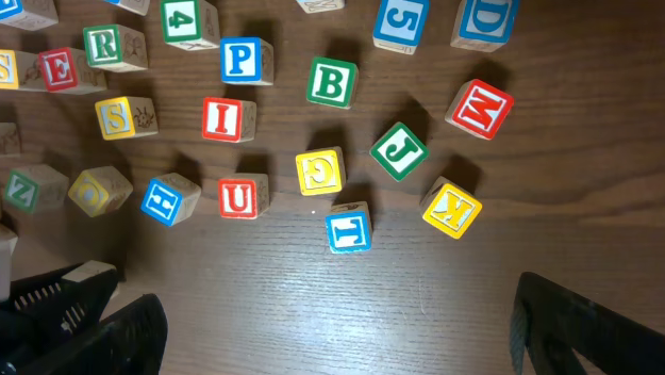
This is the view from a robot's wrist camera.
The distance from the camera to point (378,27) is 0.223 m.
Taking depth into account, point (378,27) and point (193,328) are 0.308 m apart.
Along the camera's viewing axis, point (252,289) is 0.310 m out.
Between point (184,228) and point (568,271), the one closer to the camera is point (568,271).
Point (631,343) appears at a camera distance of 0.060 m.
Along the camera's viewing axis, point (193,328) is 0.328 m out.
